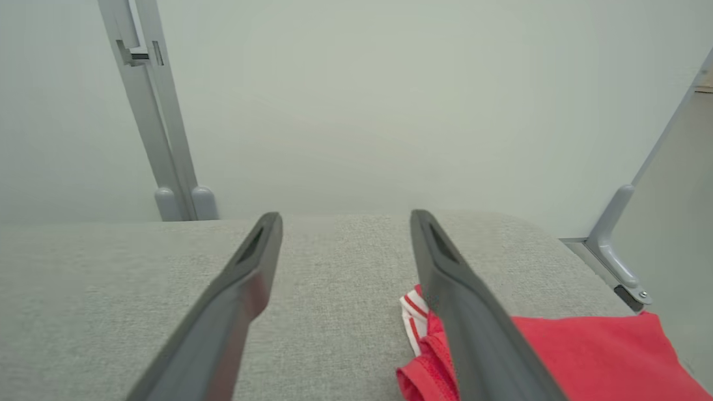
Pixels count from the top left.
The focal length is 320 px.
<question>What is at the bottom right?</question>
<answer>It is a crumpled piece of red cloth.</answer>
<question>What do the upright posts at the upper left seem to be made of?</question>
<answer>Grey metal</answer>
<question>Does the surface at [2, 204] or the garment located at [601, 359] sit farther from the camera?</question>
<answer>surface at [2, 204]</answer>
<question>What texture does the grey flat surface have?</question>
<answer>Fine, speckled woven texture</answer>
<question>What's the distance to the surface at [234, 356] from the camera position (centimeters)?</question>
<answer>6.8</answer>
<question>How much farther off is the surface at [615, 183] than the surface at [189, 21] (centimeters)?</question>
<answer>30.1</answer>
